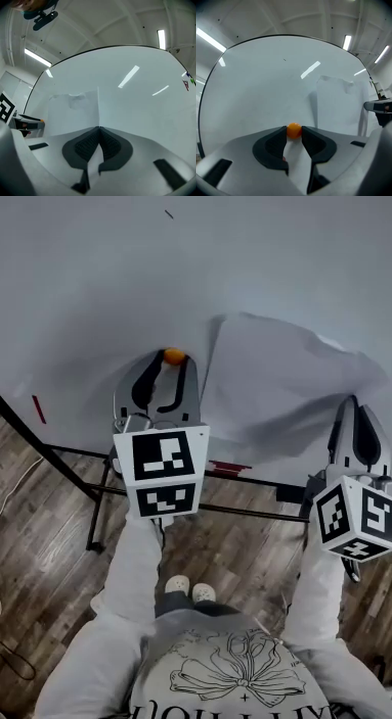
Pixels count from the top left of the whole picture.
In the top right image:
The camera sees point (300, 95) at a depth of 129 millimeters.
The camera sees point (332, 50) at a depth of 238 millimeters.
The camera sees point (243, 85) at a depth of 123 millimeters.
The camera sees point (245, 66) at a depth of 143 millimeters.
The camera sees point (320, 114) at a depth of 126 millimeters.
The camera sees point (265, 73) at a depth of 140 millimeters.
